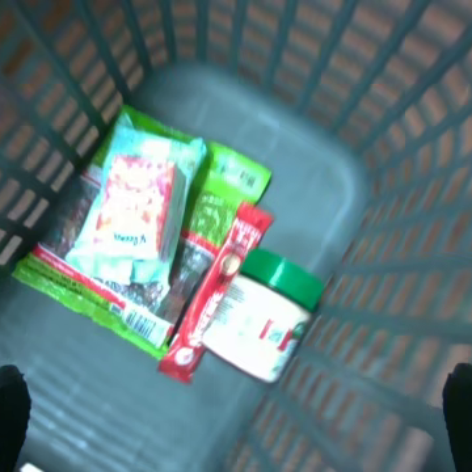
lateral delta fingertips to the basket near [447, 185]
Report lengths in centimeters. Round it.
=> right by 12
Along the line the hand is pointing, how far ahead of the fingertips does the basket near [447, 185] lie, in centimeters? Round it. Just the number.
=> 17
